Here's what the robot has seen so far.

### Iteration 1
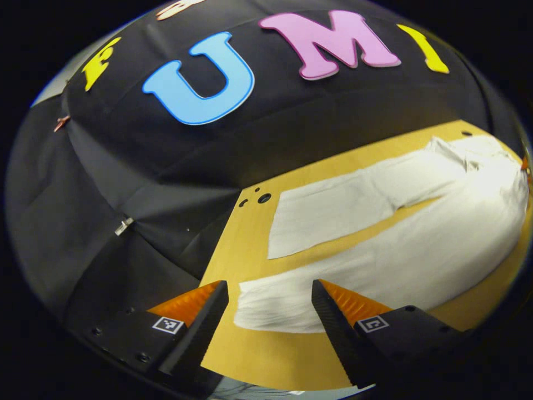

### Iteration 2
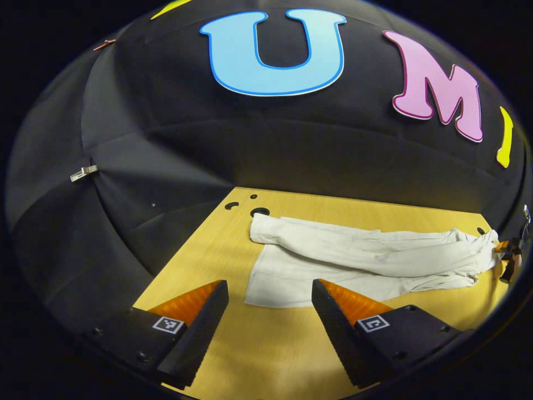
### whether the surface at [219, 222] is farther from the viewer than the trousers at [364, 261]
Yes.

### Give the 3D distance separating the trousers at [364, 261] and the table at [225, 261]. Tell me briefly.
About 29cm.

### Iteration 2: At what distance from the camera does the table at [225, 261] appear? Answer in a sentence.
I'd estimate 34cm.

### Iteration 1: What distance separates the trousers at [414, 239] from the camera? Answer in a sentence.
The depth is 22cm.

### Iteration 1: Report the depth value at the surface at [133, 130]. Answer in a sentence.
It's roughly 47cm from the lens.

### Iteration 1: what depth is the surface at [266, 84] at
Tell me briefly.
Estimated at 38cm.

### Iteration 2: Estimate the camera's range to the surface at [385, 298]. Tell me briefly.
Somewhere near 22cm.

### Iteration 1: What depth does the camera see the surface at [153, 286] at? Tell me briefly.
Approximately 53cm.

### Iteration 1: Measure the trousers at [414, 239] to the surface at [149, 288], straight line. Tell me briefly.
84cm or so.

